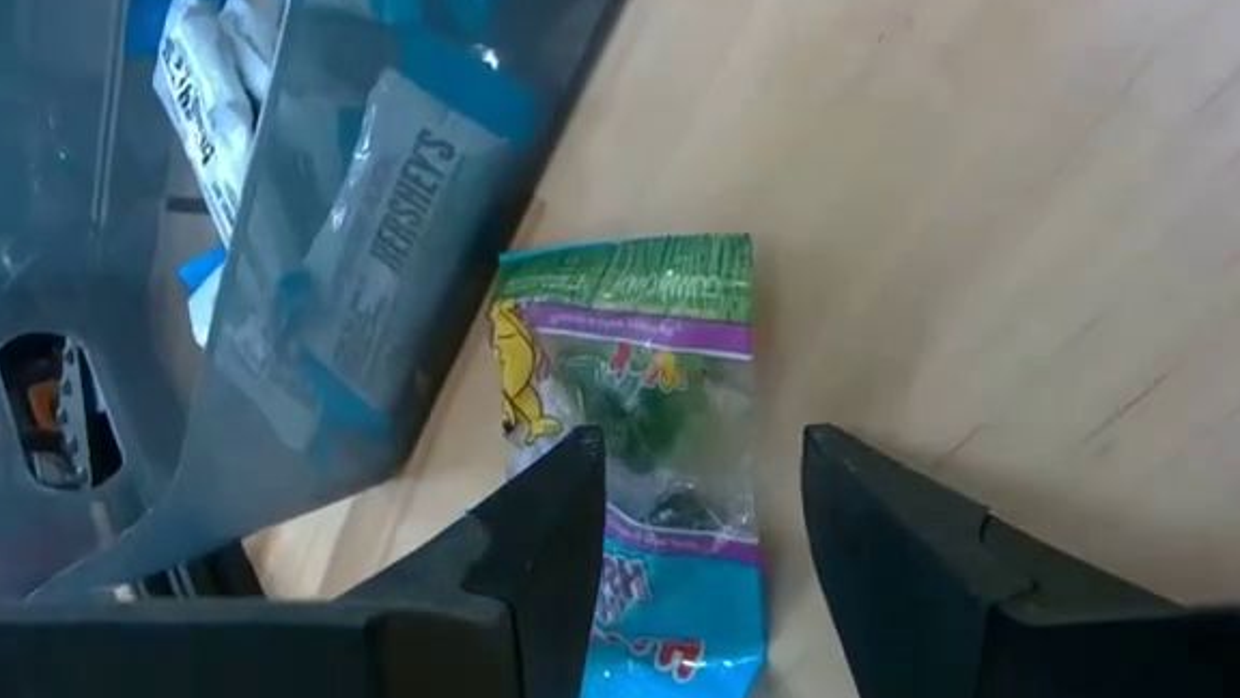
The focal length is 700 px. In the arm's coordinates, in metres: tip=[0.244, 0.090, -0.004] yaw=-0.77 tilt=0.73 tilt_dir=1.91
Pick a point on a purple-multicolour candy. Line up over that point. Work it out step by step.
Purple-multicolour candy: pixel (633, 447)
Where the gripper would land: (717, 452)
Offset right in the picture: about -0.015 m
Offset up in the picture: about 0.000 m
Picture right, in the arm's axes = (cos(yaw), sin(yaw)) = (cos(-0.77), sin(-0.77)) = (0.718, -0.696)
Picture up, in the arm's axes = (-sin(yaw), cos(yaw)) = (0.696, 0.718)
Move = offset right * picture right + offset up * picture up = -0.015 * (0.718, -0.696) + 0.000 * (0.696, 0.718) = (-0.011, 0.010) m
Target = tip + move = (0.244, 0.090) + (-0.011, 0.010) = (0.233, 0.100) m
Length of the move = sqrt((-0.011)^2 + 0.010^2) = 0.015 m
Already lined up (within 0.02 m)? 0.015 < 0.02, so yes
